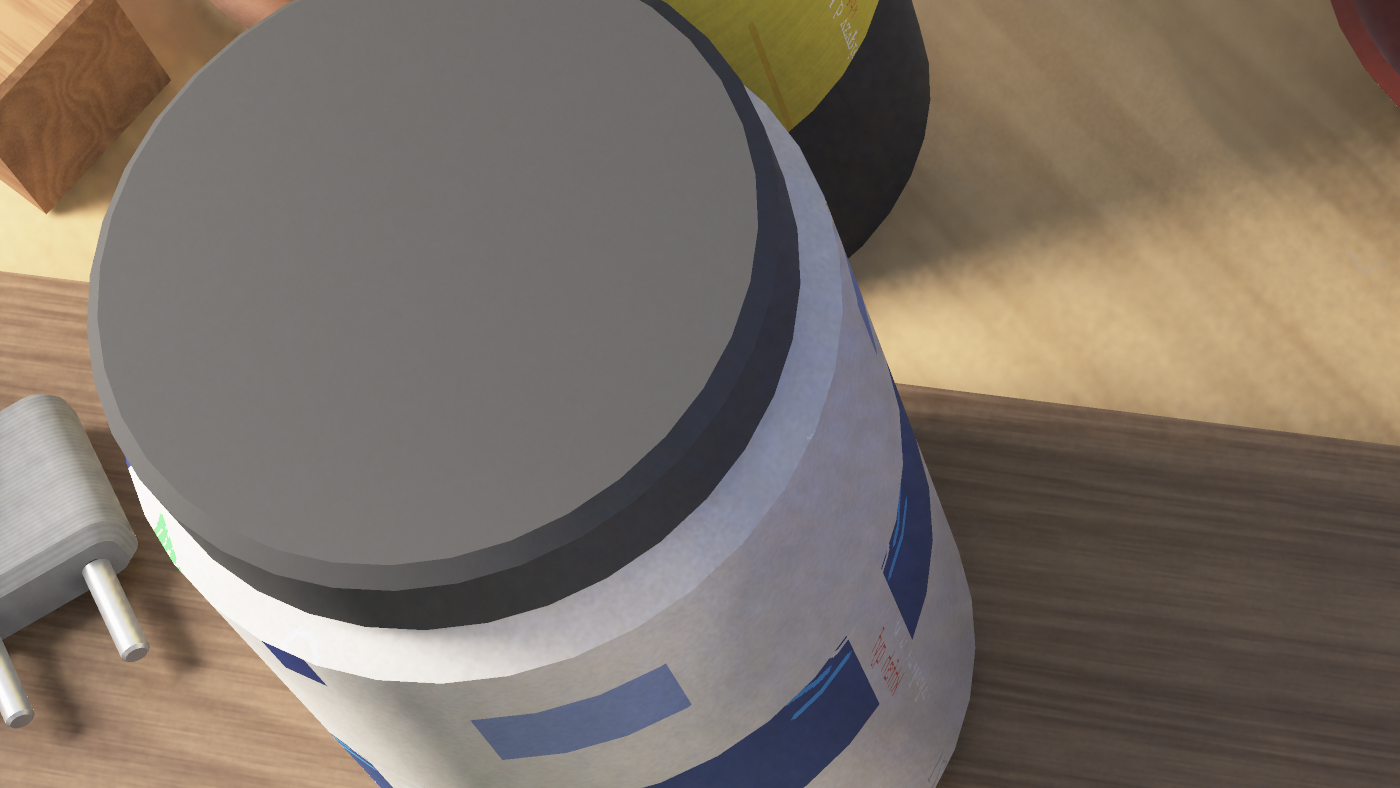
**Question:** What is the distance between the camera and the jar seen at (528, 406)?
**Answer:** It's about 0.343m away.

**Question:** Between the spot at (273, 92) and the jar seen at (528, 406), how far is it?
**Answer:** Around 0.051m.

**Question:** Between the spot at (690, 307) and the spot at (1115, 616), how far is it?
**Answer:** The distance is about 0.133m.

